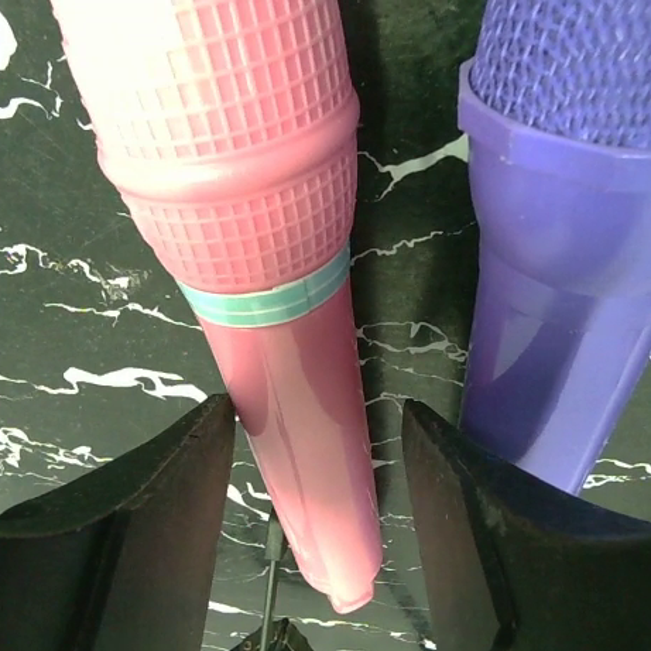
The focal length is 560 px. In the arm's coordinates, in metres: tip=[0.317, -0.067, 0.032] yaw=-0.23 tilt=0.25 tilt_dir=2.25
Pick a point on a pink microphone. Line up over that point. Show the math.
Pink microphone: pixel (223, 105)
Where the gripper would land: (317, 410)
Gap right in the picture: about -0.010 m
Gap up in the picture: about 0.086 m
Picture right, in the arm's axes = (cos(yaw), sin(yaw)) = (cos(-0.23), sin(-0.23)) = (0.974, -0.228)
Picture up, in the arm's axes = (-sin(yaw), cos(yaw)) = (0.228, 0.974)
Move = gap right * picture right + gap up * picture up = -0.010 * (0.974, -0.228) + 0.086 * (0.228, 0.974) = (0.010, 0.086) m
Goal = tip + move = (0.317, -0.067) + (0.010, 0.086) = (0.327, 0.019) m
Distance to move = sqrt(0.010^2 + 0.086^2) = 0.087 m
Lined up before the move (within 0.02 m)? 0.087 >= 0.02, so no
